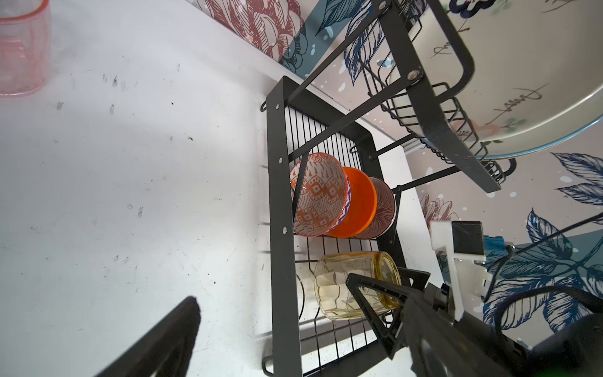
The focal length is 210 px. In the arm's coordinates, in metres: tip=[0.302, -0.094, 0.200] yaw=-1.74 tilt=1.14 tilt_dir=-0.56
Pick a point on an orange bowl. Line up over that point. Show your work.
Orange bowl: at (363, 207)
Going straight down, the gripper lands at: (178, 314)
Error right in the picture ~ 0.214 m
Error up in the picture ~ 0.140 m
Picture right, in the arm's axes = (cos(yaw), sin(yaw)) = (cos(-1.74), sin(-1.74)) = (-0.168, -0.986)
Picture up, in the arm's axes = (-sin(yaw), cos(yaw)) = (0.986, -0.168)
Move = error right * picture right + error up * picture up = 0.214 * (-0.168, -0.986) + 0.140 * (0.986, -0.168) = (0.102, -0.235) m
Target = tip + move = (0.302, -0.094) + (0.102, -0.235) = (0.404, -0.329) m
Length of the move = sqrt(0.102**2 + (-0.235)**2) = 0.256 m
Already lined up (within 0.02 m)? 0.256 >= 0.02, so no
